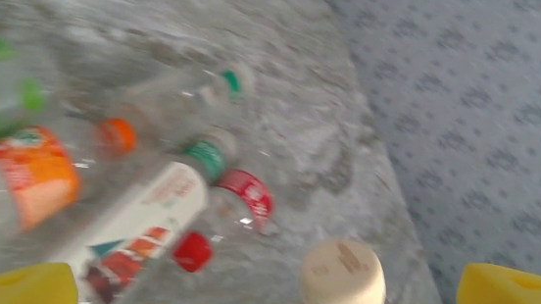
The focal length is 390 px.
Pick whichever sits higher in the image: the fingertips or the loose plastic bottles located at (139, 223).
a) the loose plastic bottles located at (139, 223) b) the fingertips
a
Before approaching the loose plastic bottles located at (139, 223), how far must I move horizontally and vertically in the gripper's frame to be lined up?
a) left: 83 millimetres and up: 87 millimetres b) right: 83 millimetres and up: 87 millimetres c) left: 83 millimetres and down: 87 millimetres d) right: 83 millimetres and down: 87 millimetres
c
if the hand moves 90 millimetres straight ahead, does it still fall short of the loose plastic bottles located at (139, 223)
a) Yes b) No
a
